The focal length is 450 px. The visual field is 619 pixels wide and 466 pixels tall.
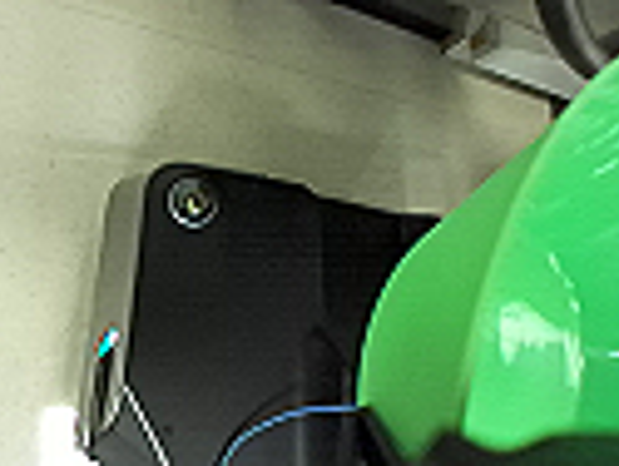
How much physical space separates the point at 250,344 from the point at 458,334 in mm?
381

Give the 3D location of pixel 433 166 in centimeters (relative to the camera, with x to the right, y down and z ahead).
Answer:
(31.2, -16.9, 113.8)

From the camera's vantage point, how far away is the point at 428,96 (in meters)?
1.177

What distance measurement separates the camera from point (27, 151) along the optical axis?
0.698 m

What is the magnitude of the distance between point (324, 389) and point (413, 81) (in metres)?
0.903

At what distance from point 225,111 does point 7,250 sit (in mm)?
440

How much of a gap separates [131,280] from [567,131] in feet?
1.332

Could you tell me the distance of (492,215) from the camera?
0.430 feet

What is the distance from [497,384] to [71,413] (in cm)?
66.6

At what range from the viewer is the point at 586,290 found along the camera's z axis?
19.3 centimetres

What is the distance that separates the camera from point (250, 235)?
0.519 metres

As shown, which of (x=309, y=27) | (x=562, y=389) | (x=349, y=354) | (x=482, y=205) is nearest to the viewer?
(x=482, y=205)

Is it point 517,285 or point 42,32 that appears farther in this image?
point 42,32

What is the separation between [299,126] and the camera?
0.949 metres

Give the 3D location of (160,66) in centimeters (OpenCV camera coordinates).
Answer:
(-27.3, -30.5, 82.0)

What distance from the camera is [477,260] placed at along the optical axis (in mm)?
126

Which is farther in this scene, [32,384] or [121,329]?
[32,384]

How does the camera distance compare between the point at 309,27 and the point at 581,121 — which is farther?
the point at 309,27

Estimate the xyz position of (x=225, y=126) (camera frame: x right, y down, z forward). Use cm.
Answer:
(-16.2, -20.5, 86.2)

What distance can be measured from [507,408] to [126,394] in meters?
0.345

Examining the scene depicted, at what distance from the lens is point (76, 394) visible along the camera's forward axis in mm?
660

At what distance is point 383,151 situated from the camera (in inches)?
41.74

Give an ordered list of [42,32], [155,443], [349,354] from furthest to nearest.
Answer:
[42,32]
[349,354]
[155,443]
